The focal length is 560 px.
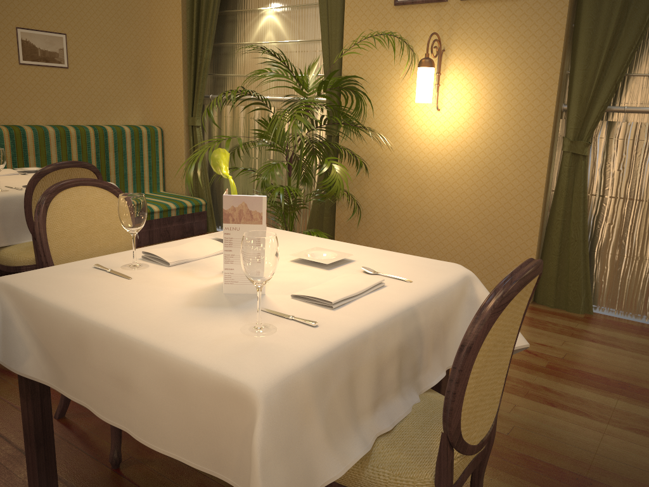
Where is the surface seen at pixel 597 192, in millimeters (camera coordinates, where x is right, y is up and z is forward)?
(1797, 336, 3702)

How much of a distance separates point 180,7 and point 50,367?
15.4 ft

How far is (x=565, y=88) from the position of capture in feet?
12.2

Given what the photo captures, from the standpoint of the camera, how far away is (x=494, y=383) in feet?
4.53

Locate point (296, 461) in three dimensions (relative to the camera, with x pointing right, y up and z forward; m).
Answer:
(-0.05, -0.43, 1.09)

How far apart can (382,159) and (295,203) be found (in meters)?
0.86

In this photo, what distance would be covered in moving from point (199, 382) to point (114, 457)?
1.08 meters

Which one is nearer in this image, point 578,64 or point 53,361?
point 53,361

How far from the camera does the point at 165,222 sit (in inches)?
204

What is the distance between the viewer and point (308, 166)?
467 cm

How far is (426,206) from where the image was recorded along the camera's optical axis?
4223 millimetres

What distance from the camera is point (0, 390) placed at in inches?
97.3

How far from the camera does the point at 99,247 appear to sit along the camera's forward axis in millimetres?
2268

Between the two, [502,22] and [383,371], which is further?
[502,22]

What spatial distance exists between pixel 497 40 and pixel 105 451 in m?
3.32

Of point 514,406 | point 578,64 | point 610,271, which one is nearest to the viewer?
point 514,406

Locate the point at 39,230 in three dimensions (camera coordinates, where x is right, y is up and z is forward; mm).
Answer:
(-1050, 48, 2072)

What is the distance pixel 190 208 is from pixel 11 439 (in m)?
3.46

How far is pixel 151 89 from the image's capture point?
5793 mm

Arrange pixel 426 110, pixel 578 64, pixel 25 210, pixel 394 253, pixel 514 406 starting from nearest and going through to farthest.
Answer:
pixel 394 253, pixel 514 406, pixel 25 210, pixel 578 64, pixel 426 110

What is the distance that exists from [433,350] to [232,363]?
745 mm

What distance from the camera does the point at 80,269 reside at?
172 centimetres

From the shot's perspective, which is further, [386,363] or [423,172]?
[423,172]
